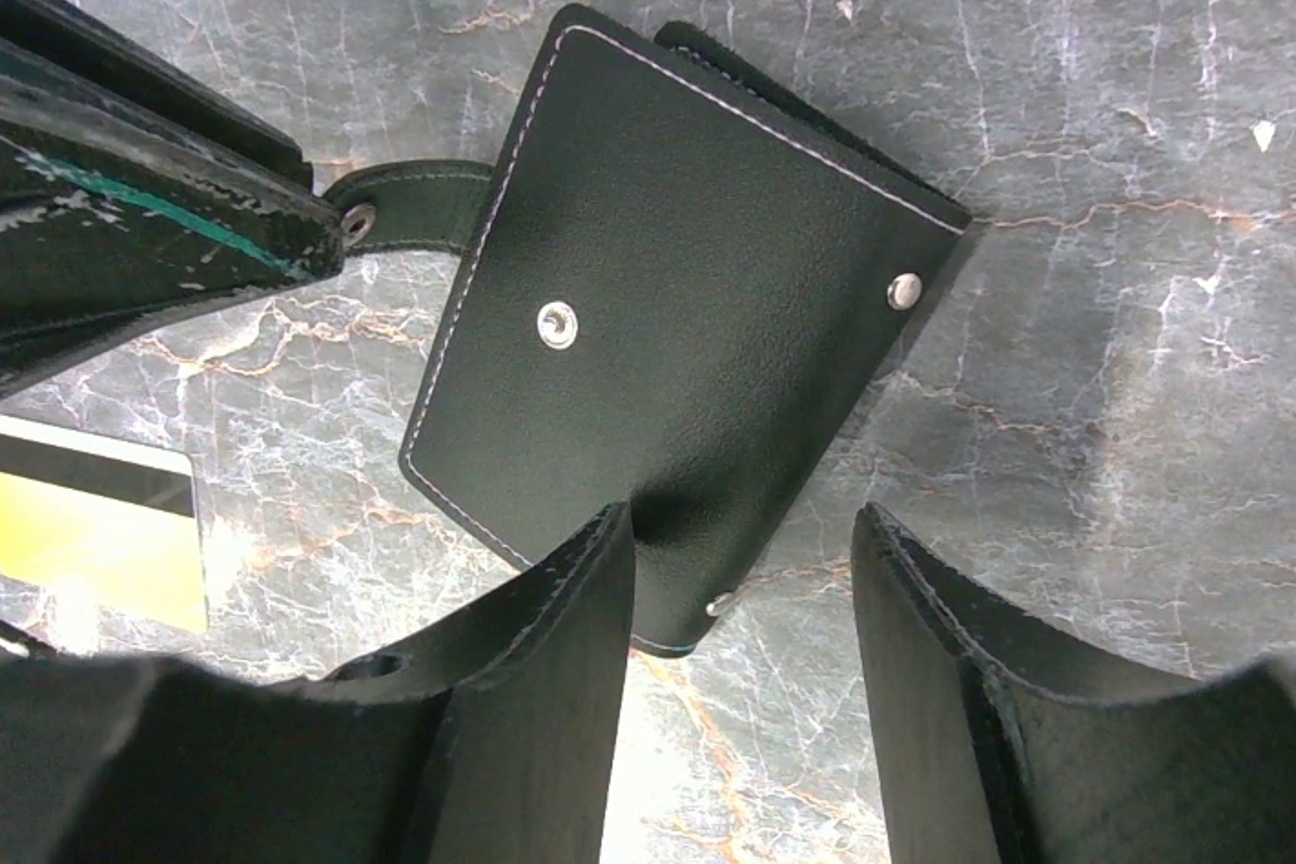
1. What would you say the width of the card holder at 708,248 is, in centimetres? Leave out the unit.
7.8
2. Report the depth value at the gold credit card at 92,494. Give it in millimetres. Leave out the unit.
227
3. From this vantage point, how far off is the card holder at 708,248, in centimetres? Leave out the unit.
13.6
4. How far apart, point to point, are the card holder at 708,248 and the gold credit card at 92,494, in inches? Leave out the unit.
8.3
